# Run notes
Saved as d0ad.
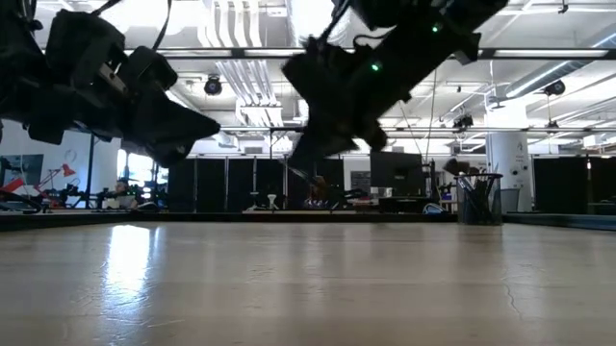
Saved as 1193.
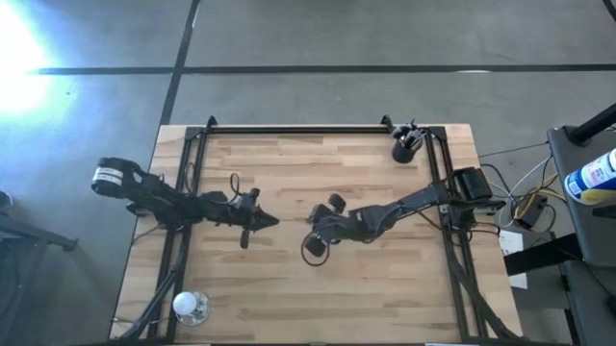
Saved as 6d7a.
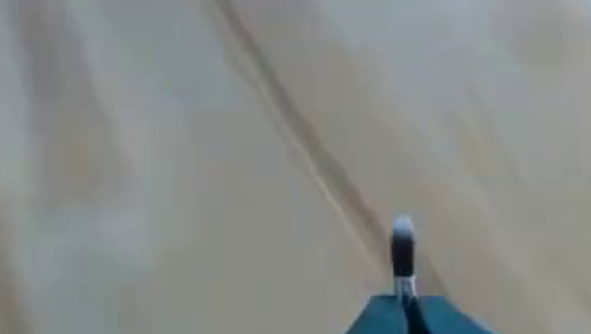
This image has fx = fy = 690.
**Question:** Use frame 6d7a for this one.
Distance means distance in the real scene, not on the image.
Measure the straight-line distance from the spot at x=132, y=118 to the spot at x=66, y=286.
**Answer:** Best guess: 5.9 cm.

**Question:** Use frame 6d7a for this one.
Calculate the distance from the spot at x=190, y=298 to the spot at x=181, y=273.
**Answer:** Around 0.8 cm, point to point.

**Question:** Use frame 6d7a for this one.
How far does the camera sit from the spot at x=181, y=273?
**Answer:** Around 19.7 cm.

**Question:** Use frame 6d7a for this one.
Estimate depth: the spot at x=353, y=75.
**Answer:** Around 22.9 cm.

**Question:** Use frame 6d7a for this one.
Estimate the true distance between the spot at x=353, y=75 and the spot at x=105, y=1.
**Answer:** Estimated: 9.6 cm.

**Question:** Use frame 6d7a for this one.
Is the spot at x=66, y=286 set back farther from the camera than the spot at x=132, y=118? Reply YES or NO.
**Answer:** NO

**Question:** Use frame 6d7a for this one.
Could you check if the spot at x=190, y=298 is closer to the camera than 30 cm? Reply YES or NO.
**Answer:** YES

